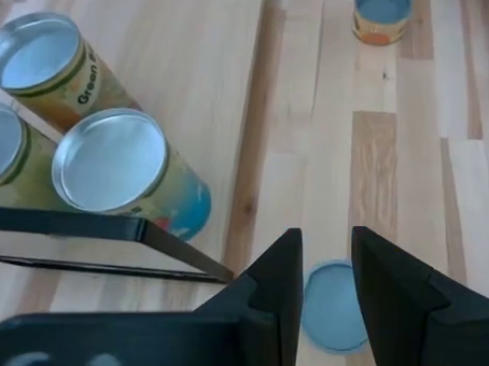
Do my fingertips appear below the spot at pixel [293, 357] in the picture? no
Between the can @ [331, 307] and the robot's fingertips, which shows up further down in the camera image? the can @ [331, 307]
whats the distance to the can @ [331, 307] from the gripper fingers 16.3cm
